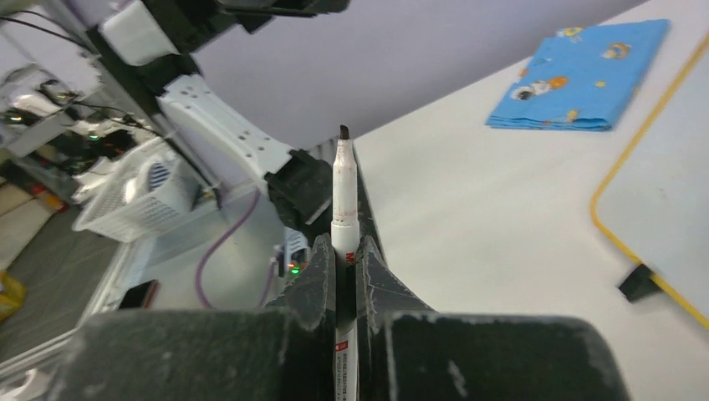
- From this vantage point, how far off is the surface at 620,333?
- 311 mm
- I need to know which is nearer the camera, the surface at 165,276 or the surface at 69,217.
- the surface at 165,276
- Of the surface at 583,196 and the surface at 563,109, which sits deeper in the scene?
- the surface at 563,109
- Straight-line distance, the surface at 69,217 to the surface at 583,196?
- 4700 mm
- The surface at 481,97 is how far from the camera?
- 670 mm
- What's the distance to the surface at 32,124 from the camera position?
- 660 mm
